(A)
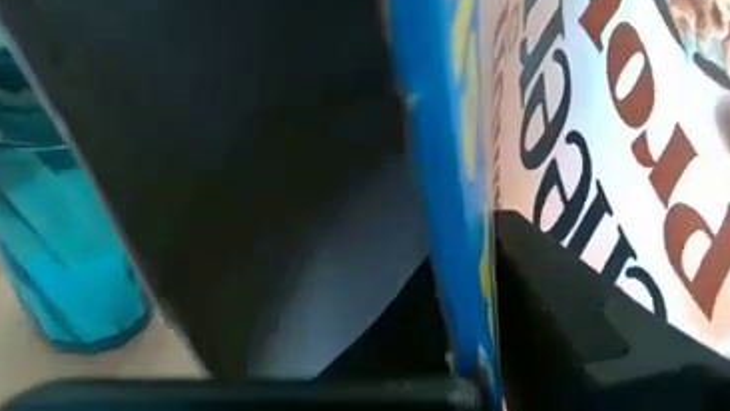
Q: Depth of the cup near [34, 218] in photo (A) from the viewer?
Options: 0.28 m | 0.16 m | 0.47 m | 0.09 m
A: 0.28 m
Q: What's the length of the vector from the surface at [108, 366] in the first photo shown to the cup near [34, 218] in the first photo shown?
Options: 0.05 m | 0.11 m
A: 0.11 m
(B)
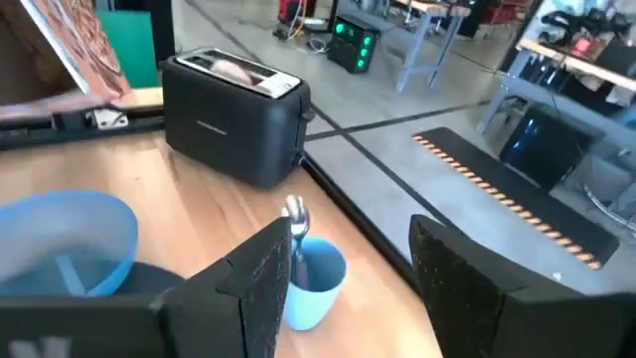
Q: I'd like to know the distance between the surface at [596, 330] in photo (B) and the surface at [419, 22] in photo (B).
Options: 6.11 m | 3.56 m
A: 3.56 m
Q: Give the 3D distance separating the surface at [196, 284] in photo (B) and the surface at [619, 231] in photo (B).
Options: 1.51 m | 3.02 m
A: 3.02 m
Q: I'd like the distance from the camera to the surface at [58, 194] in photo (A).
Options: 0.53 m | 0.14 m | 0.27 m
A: 0.27 m
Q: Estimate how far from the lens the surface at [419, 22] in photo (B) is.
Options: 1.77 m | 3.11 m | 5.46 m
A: 3.11 m
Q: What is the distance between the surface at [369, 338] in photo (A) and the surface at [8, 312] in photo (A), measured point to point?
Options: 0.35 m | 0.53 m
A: 0.35 m
